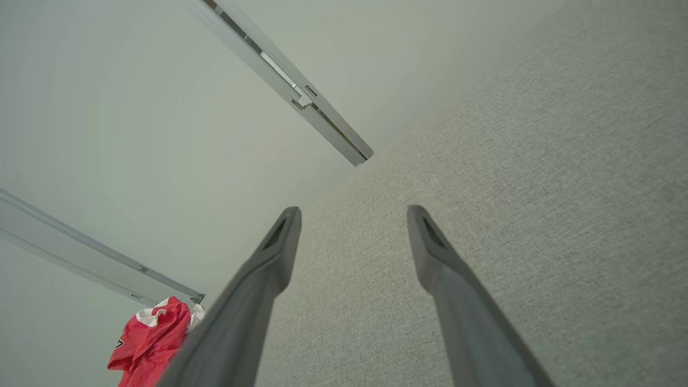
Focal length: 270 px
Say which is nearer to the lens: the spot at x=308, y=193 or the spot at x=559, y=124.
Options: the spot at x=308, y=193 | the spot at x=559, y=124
the spot at x=559, y=124
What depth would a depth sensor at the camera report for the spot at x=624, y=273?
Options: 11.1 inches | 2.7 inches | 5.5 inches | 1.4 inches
5.5 inches
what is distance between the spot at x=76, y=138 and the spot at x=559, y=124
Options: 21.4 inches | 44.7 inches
44.7 inches
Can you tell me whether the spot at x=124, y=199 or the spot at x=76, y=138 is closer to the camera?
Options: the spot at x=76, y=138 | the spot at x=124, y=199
the spot at x=76, y=138
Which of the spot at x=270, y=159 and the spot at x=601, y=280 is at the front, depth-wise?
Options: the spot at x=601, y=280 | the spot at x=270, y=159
the spot at x=601, y=280
